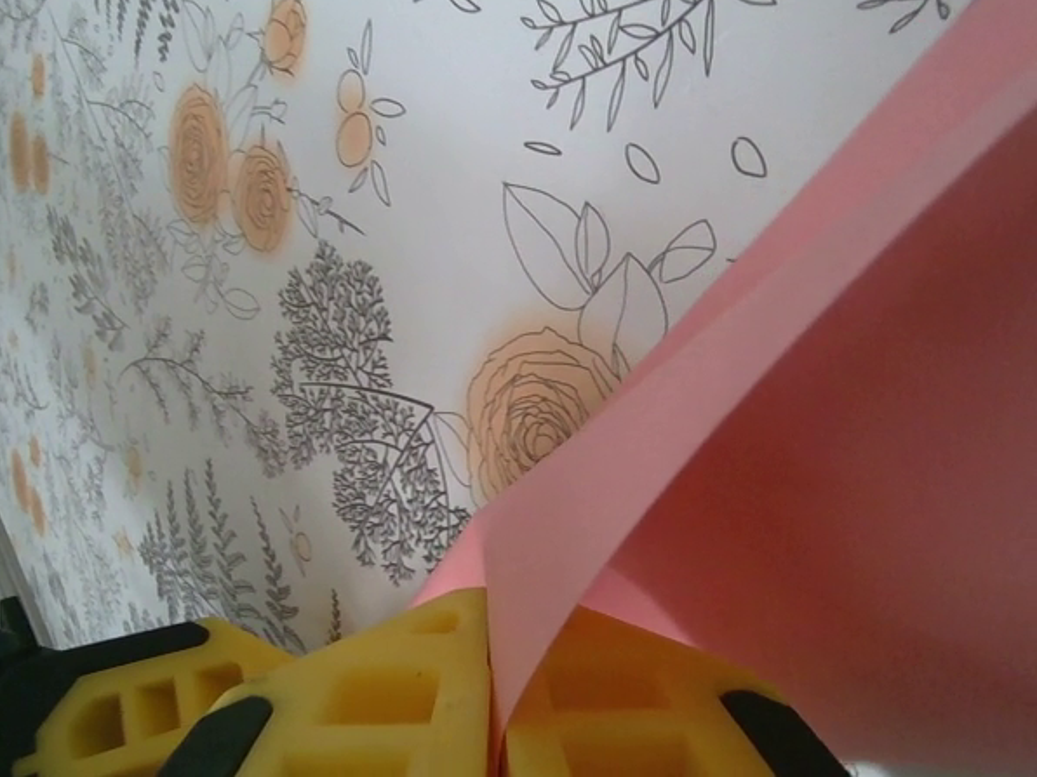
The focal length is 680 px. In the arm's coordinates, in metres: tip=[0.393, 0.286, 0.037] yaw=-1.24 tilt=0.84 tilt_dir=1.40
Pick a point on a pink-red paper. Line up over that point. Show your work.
Pink-red paper: pixel (799, 498)
Where the gripper would land: (594, 569)
Offset right in the image ≈ 0.036 m
Offset up in the image ≈ 0.021 m
Image right, in the arm's axes = (cos(yaw), sin(yaw)) = (cos(-1.24), sin(-1.24)) = (0.325, -0.946)
Image up, in the arm's axes = (-sin(yaw), cos(yaw)) = (0.946, 0.325)
Move = offset right × image right + offset up × image up = 0.036 × (0.325, -0.946) + 0.021 × (0.946, 0.325) = (0.032, -0.027) m
New position = tip + move = (0.393, 0.286) + (0.032, -0.027) = (0.425, 0.259) m
Length of the move = √(0.032² + (-0.027)²) = 0.042 m
Lined up before the move (within 0.02 m)? 0.042 ≥ 0.02, so no
